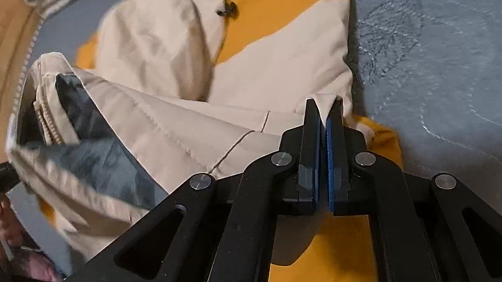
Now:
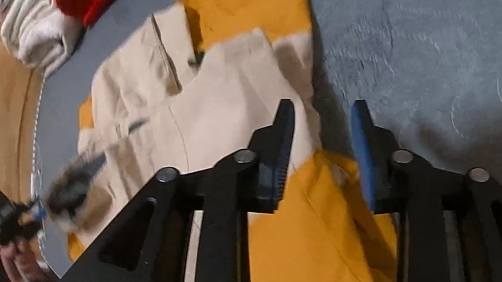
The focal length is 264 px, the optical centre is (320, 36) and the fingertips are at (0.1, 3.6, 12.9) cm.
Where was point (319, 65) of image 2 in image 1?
[352, 31]
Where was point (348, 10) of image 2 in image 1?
out of view
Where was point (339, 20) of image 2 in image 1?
out of view
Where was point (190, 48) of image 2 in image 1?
out of view
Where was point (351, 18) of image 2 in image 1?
out of view
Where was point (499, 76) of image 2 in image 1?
out of view
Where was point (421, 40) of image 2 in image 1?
[447, 25]
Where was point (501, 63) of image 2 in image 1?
out of view
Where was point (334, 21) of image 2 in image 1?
out of view
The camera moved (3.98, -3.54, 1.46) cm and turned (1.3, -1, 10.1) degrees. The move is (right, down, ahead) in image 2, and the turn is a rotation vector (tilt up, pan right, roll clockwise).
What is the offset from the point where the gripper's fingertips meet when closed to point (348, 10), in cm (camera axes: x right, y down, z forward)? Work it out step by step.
In image 1: out of view, so can't triangulate
Estimated depth ≈ 30.2 cm
Right of the camera = (x − centre x) × depth ÷ focal length = (348 − 320) × 30.2 ÷ 264 = 3.2 cm
Down from the camera = (y − centre y) × depth ÷ focal length = (10 − 36) × 30.2 ÷ 264 = -3.0 cm
From the fingertips = (right, down, depth) − fingertips = (3.2, -3.0, 30.2) − (0.1, 3.6, 12.9) = (3.1, -6.6, 17.3) cm
Between the fingers? no
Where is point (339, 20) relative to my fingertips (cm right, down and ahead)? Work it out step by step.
In image 1: out of view, so can't triangulate
Estimated depth ≈ 30.1 cm
Right of the camera = (x − centre x) × depth ÷ focal length = (339 − 320) × 30.1 ÷ 264 = 2.2 cm
Down from the camera = (y − centre y) × depth ÷ focal length = (20 − 36) × 30.1 ÷ 264 = -1.8 cm
From the fingertips = (right, down, depth) − fingertips = (2.2, -1.8, 30.1) − (0.1, 3.6, 12.9) = (2.1, -5.4, 17.2) cm
Between the fingers? no
